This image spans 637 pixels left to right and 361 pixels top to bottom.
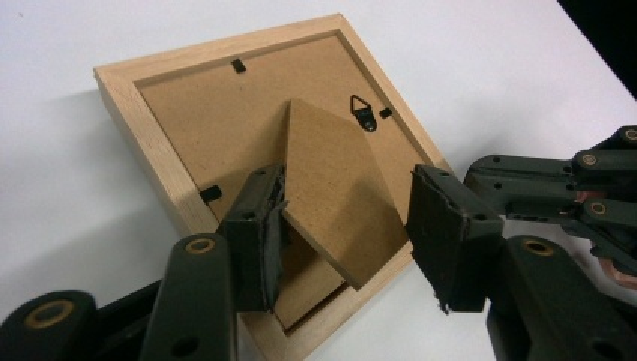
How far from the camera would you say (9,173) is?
117 millimetres

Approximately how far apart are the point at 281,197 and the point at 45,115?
0.373 feet

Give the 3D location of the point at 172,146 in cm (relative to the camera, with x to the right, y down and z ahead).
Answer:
(-5.1, -1.2, 11.4)

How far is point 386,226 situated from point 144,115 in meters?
0.089

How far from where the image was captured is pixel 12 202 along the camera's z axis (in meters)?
0.114

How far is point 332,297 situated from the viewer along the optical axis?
118mm

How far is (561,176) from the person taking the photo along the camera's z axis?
14.5 centimetres

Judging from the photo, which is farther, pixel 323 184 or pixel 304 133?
pixel 304 133

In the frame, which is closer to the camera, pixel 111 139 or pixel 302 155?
pixel 302 155

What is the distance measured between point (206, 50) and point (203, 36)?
1.85 inches

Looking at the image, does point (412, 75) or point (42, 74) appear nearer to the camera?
point (42, 74)

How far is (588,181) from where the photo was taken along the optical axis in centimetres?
14.6

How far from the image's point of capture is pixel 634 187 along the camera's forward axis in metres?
0.137

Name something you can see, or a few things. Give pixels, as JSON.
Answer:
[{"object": "black hanger hook", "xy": [364, 113]}]

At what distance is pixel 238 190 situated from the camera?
0.120m

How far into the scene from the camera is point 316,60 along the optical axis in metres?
0.157

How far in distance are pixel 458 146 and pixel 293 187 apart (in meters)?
0.168

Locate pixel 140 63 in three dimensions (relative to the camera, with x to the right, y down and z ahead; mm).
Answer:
(-65, -43, 118)
